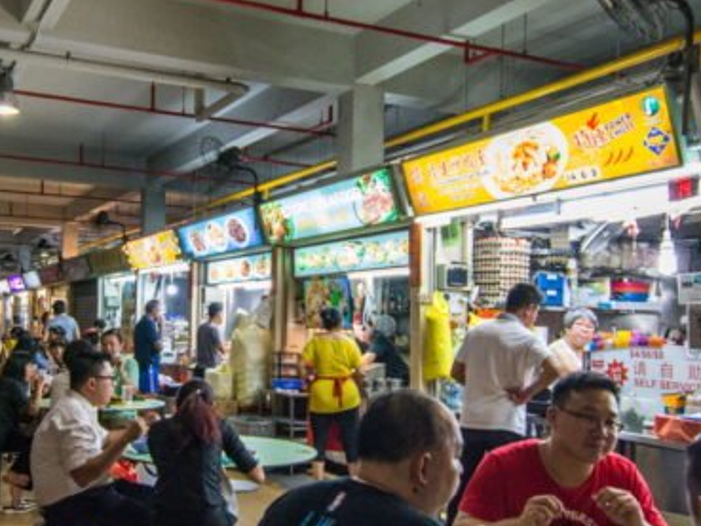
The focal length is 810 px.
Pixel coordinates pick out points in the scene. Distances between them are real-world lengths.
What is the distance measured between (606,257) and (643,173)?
264 cm

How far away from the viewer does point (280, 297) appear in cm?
959

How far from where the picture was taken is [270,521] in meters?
1.81

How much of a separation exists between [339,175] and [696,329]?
3587 mm

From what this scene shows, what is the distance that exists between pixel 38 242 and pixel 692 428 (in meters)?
17.6

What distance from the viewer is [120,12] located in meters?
6.88

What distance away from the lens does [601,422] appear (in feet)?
9.31

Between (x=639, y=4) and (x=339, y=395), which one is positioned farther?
(x=339, y=395)

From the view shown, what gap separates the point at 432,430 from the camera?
5.98ft

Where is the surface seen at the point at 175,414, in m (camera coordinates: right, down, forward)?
(-0.84, 0.72, 3.74)

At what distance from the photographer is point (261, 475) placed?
4149 millimetres

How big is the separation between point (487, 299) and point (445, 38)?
2.35 meters

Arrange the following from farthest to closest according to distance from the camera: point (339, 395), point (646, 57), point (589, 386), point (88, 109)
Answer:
point (88, 109) → point (339, 395) → point (646, 57) → point (589, 386)

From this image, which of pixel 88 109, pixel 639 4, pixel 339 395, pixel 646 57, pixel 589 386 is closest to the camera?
pixel 589 386

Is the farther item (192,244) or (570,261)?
(192,244)

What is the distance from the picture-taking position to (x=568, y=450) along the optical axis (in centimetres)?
288

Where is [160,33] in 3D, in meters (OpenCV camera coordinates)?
(-1.70, -2.02, 7.07)

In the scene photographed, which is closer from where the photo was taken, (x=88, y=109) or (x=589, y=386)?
(x=589, y=386)

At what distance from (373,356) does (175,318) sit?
5717 mm

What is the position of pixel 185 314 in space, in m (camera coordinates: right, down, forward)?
(-2.64, 0.81, 12.55)

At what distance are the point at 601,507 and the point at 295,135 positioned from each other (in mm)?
9056

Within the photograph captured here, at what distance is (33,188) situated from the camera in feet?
48.9

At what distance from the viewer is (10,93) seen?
23.7 ft
